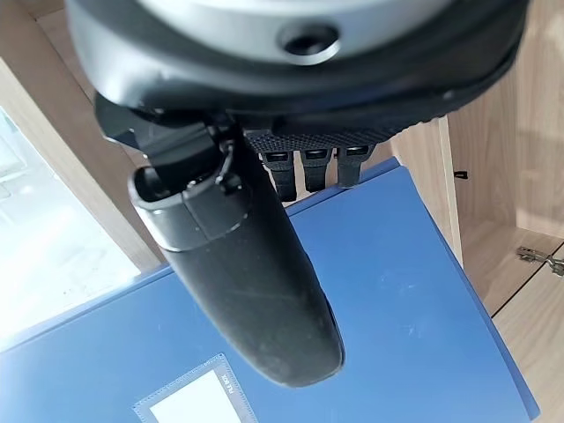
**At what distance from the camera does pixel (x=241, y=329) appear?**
Roughly 73 millimeters from the viewpoint.

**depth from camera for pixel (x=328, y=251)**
Close to 181 millimeters.

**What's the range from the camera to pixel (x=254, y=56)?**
46 millimeters, roughly.

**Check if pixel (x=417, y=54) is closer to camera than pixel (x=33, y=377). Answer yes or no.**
yes

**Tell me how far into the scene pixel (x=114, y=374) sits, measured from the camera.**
Roughly 159 millimeters from the viewpoint.

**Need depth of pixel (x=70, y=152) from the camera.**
178 millimeters.

